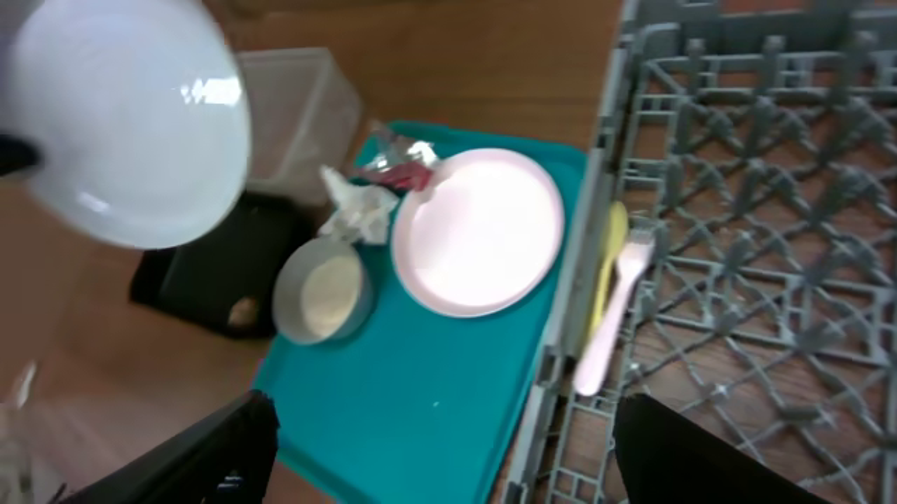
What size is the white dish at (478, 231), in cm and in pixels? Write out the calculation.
True size ≈ 18.9 cm
Opposite edges: (414, 297), (542, 170)
Apparent size = √((542 - 414)² + (297 - 170)²) = 180 px
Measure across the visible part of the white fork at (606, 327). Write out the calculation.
True size ≈ 15.1 cm
Opposite edges: (581, 394), (645, 229)
Apparent size = √((645 - 581)² + (394 - 229)²) = 177 px
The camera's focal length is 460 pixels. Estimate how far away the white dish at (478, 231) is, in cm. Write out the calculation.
Depth = focal length × true size / apparent size = 460 × 18.9 / 180 = 48.3 cm
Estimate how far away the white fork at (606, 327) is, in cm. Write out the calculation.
Depth = focal length × true size / apparent size = 460 × 15.1 / 177 = 39.2 cm
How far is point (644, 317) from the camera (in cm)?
38.5
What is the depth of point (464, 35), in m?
0.60
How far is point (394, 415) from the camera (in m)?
0.46
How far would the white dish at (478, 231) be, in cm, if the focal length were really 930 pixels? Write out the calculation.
Depth = focal length × true size / apparent size = 930 × 18.9 / 180 = 97.7 cm
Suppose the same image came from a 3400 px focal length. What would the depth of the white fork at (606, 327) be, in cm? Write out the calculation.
Depth = focal length × true size / apparent size = 3400 × 15.1 / 177 = 290.1 cm
